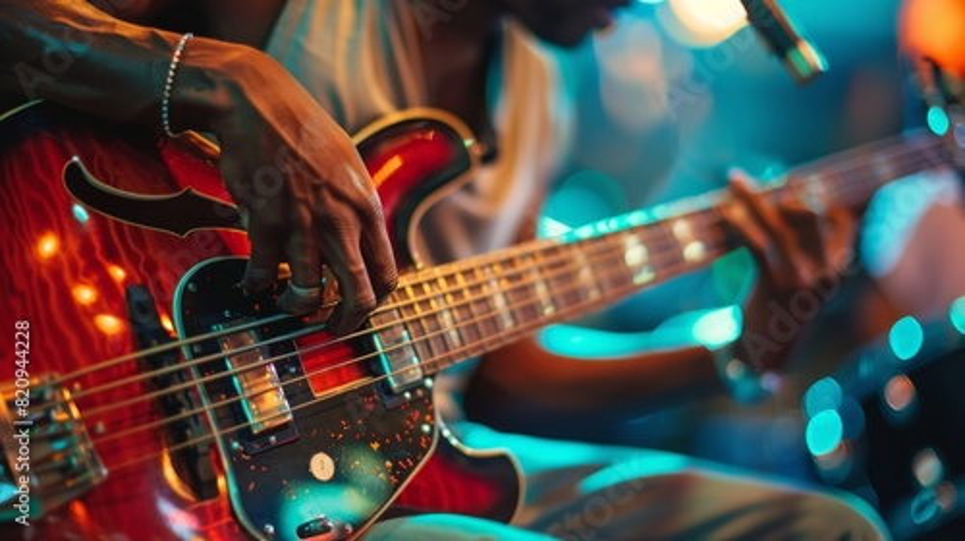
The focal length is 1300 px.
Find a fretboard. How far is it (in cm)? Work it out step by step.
Position in the image: (605, 261)
Edges: (381, 339), (937, 145)
Apparent size = √((937 − 381)² + (339 − 145)²) = 589 px
Real size ≈ 48.0 cm
Distance = focal length × real size / apparent size = 1300 × 48.0 / 589 = 105.9 cm
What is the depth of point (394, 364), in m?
0.883
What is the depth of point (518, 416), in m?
1.144
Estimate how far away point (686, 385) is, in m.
1.237
